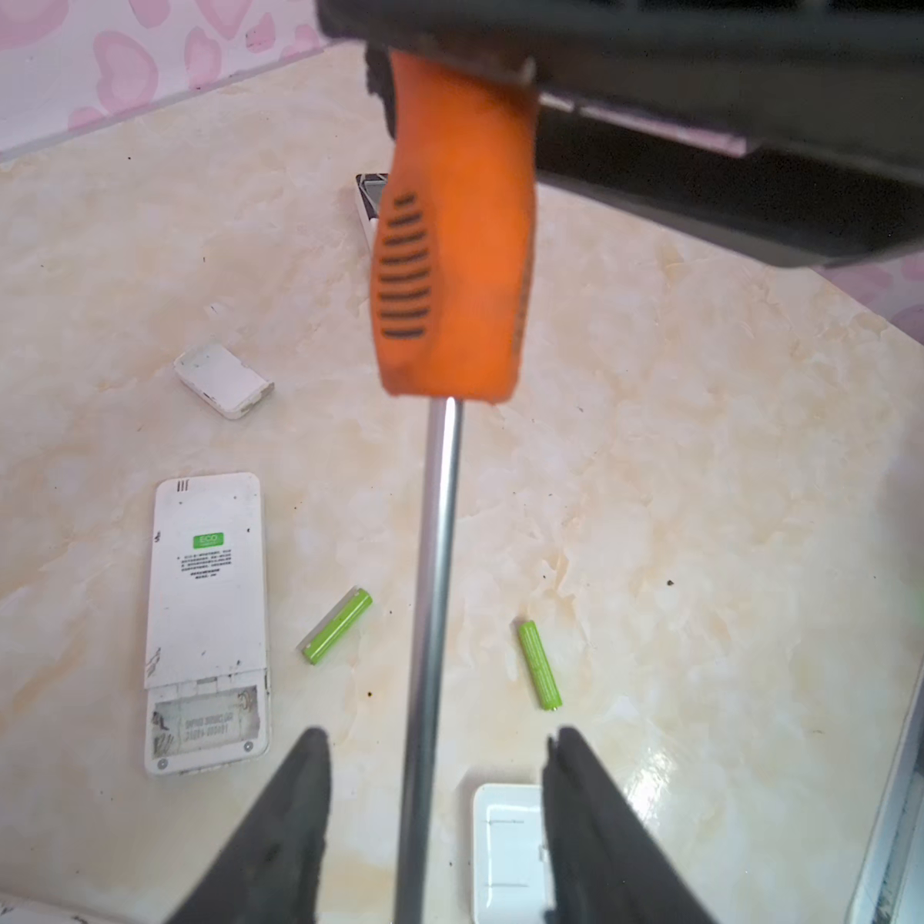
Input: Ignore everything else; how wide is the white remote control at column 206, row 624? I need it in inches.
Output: 2.2
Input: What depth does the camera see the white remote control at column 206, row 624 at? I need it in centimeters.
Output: 25.5
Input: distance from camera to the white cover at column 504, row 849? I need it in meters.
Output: 0.243
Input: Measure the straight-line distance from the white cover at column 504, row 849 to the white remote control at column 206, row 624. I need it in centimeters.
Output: 17.5
